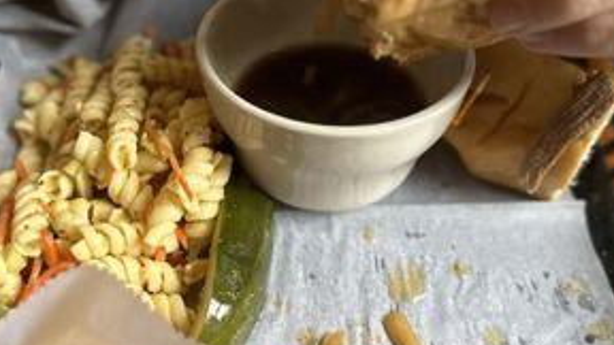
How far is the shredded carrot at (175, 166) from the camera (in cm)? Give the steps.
Edges: (154, 131), (195, 199)
Actual size ≈ 3.0 cm
Size in pixels = √((195 - 154)² + (199 - 131)²) = 79 px
Focal length ≈ 910 px
Depth = focal length × actual size / size in pixels = 910 × 3.0 / 79 = 34.6 cm
